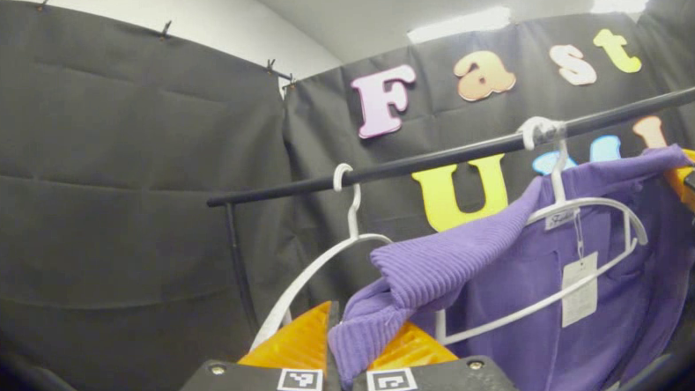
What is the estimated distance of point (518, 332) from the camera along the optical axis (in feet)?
0.590

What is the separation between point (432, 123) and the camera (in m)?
0.978

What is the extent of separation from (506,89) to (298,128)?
903 millimetres

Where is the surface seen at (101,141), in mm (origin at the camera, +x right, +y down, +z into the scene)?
(-741, -146, 591)

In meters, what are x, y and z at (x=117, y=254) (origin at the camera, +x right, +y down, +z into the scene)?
(-0.647, 0.226, 0.591)

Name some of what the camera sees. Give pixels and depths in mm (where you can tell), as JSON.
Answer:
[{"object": "purple sweater", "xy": [639, 309]}, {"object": "rail post", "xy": [238, 265], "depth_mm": 431}, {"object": "white hanger", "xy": [561, 188]}]

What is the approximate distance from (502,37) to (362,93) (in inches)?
27.11

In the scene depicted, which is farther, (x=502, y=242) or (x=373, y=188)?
(x=373, y=188)

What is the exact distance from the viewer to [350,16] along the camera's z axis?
206.8 cm

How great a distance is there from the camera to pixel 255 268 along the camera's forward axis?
0.965 metres

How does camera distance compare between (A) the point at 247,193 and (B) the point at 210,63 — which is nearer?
(A) the point at 247,193

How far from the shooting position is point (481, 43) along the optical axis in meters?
0.908

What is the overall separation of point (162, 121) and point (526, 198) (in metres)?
1.010

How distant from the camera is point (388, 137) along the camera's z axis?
41.22 inches

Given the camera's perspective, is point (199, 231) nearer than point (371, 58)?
Yes

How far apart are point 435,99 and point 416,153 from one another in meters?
0.254

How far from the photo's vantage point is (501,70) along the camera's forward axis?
2.834ft

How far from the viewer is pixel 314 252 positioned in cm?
106.6
